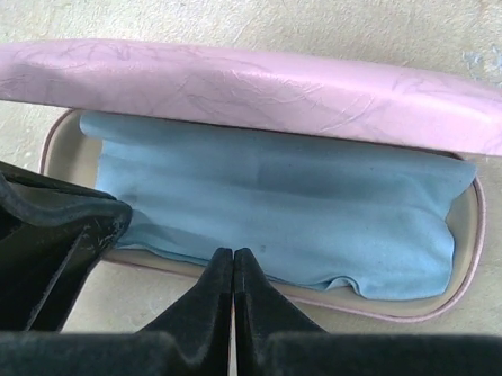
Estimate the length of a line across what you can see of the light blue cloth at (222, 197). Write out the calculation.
Real span ≈ 13.3 cm
Edge pixels: (98, 177), (450, 234)
Span in pixels = sqrt((450 - 98)^2 + (234 - 177)^2) = 357 px
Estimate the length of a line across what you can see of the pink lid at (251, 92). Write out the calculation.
Real span ≈ 1.7 cm
Edge pixels: (248, 127), (256, 52)
Span in pixels = sqrt((256 - 248)^2 + (127 - 52)^2) = 75 px
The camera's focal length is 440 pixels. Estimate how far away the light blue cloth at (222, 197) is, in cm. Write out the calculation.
Distance from the camera = focal length * real span / span in pixels = 440 * 13.3 / 357 = 16.4 cm
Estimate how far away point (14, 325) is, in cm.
11.7
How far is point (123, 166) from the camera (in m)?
0.173
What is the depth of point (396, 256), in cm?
15.1
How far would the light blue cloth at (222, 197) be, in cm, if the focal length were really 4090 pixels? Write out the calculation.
Distance from the camera = focal length * real span / span in pixels = 4090 * 13.3 / 357 = 152.4 cm
